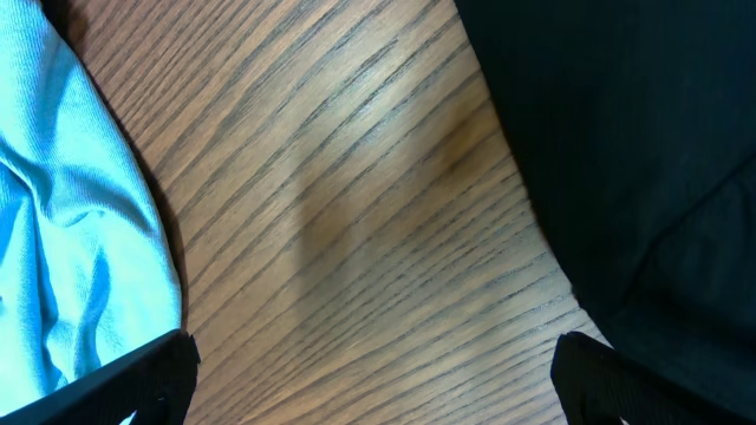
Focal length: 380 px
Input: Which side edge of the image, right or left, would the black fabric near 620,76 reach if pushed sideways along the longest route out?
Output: Left
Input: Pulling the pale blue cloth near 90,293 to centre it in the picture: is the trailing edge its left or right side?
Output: Left
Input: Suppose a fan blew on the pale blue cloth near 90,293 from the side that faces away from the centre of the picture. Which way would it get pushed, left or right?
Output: Right
